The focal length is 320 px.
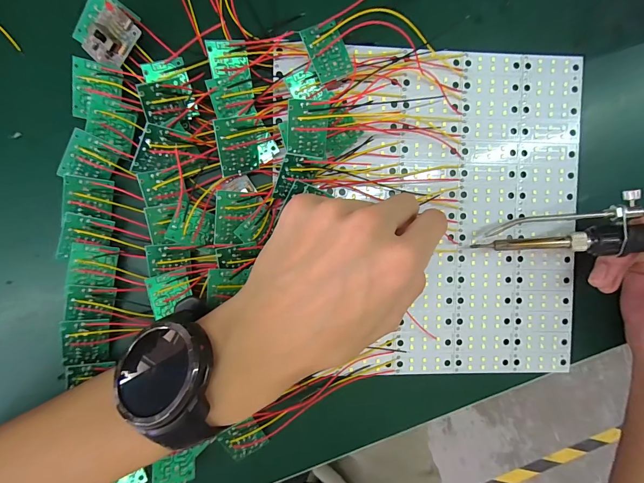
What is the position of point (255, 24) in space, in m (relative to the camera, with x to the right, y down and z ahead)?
(-0.046, -0.151, 0.223)

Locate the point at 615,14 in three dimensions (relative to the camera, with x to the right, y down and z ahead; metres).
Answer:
(0.223, -0.173, 0.244)

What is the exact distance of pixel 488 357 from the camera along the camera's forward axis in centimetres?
24.6

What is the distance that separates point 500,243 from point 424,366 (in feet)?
0.35

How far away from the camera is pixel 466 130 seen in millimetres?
238

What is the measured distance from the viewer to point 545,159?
0.24m

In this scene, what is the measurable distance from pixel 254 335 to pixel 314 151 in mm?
120

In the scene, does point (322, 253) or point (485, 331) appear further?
point (485, 331)

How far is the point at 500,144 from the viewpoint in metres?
0.24

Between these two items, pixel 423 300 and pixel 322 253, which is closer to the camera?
pixel 322 253

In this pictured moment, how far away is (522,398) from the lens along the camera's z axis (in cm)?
105.5

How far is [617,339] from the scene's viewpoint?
10.32 inches

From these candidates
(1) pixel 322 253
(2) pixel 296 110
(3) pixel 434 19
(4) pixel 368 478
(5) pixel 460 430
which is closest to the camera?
(1) pixel 322 253

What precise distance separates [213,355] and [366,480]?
31.8cm

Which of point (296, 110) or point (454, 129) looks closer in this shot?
point (296, 110)

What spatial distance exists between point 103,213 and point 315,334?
6.55 inches

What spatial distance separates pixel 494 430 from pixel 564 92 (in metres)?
1.14

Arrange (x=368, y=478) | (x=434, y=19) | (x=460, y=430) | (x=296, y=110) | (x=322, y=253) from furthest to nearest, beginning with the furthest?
(x=460, y=430), (x=368, y=478), (x=434, y=19), (x=296, y=110), (x=322, y=253)

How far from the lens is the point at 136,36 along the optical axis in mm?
202

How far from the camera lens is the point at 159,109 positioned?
0.20 metres

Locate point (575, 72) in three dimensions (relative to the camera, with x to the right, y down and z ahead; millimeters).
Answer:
(189, -127, 240)

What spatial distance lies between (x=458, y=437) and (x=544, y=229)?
1035 mm

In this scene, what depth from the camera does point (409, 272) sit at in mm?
149
